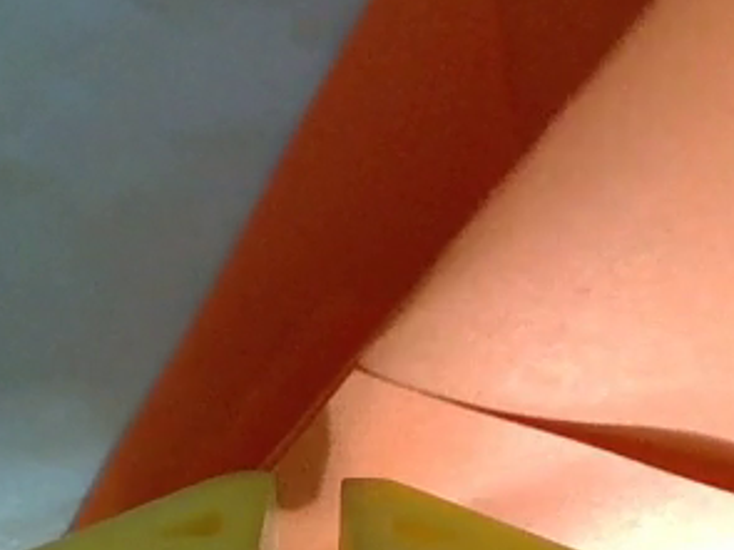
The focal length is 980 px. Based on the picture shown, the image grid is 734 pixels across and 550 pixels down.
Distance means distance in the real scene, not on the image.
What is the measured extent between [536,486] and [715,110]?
4.2cm

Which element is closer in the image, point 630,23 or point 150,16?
point 630,23

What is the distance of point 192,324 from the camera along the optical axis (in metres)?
0.112

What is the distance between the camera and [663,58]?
76 mm

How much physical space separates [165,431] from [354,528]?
0.037 metres

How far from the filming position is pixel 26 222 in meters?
0.104

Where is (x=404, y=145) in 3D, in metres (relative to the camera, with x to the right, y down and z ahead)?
(0.004, -0.013, 0.095)

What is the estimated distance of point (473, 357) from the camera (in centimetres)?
8.9

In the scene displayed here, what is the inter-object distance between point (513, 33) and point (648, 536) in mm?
58

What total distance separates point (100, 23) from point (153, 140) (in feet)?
0.045

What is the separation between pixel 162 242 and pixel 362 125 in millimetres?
27

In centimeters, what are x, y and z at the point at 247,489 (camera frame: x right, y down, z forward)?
(-1.1, 1.9, 8.8)

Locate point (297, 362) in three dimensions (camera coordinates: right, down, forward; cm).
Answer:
(-0.7, 0.8, 9.8)

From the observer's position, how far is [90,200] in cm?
10.5

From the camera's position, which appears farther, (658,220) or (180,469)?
(180,469)

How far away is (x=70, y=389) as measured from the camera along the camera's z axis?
0.111m

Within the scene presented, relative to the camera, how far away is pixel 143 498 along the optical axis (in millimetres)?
111

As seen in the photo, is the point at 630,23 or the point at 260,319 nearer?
the point at 630,23

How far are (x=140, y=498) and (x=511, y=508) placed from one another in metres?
0.041

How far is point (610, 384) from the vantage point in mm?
94

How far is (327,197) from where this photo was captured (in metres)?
0.101
